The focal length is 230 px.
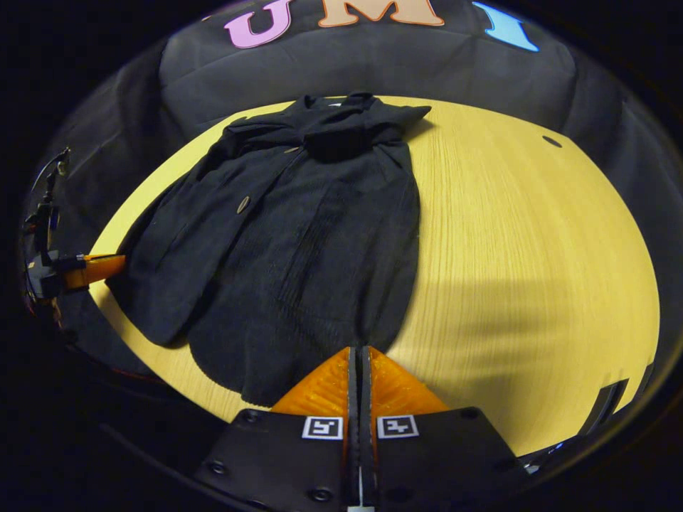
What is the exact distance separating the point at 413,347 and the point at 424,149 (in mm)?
303

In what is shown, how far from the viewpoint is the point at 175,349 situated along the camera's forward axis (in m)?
0.168

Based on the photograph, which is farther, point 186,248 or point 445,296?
point 186,248

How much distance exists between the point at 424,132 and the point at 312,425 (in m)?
0.447

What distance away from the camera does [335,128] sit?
254 millimetres

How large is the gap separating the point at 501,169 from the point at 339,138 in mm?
231

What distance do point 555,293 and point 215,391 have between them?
320 millimetres

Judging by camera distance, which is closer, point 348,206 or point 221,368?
point 221,368

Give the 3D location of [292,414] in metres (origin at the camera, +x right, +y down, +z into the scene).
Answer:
(-0.019, 0.064, 0.065)

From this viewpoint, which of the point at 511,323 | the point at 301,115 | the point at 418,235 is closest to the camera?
the point at 511,323

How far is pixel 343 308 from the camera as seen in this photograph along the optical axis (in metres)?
0.167

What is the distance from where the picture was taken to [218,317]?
176 millimetres

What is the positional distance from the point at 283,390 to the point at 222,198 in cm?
23.7

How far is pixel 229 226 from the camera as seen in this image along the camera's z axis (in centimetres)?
22.2

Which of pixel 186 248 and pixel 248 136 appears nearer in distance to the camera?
pixel 186 248

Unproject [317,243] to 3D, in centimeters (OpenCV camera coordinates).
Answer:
(-2.0, -1.3, 19.9)

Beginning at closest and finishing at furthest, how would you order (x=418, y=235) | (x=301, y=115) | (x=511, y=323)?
(x=511, y=323), (x=418, y=235), (x=301, y=115)

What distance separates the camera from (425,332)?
0.501 ft

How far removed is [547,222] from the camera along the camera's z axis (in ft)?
0.642

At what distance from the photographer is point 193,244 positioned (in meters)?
0.222

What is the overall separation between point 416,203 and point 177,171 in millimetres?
482

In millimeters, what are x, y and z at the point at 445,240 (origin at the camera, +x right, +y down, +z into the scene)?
(93, -18, 197)

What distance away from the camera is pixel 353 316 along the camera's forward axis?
0.531 ft
